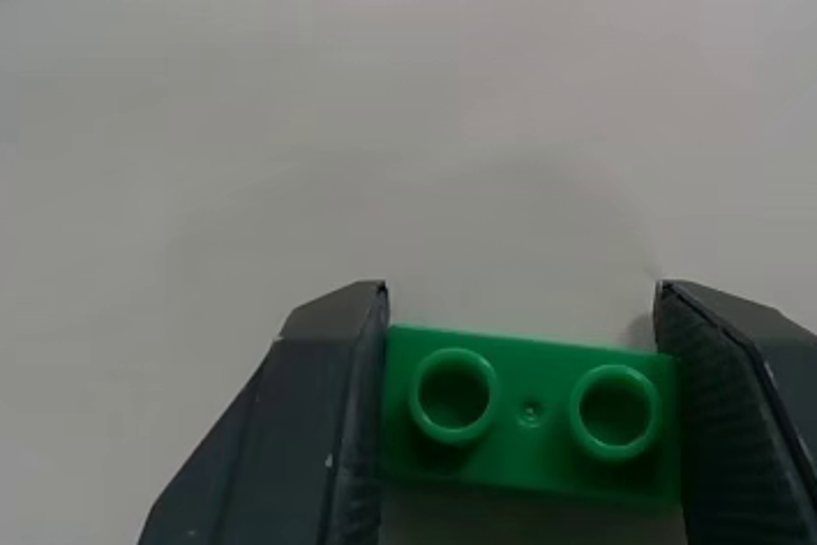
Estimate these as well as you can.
Along its longest axis, the green block near (575, 421) measures 3.1 centimetres.
The photo places the green block near (575, 421) at a depth of 9.0 centimetres.
The width of the green block near (575, 421) is 1.5 centimetres.
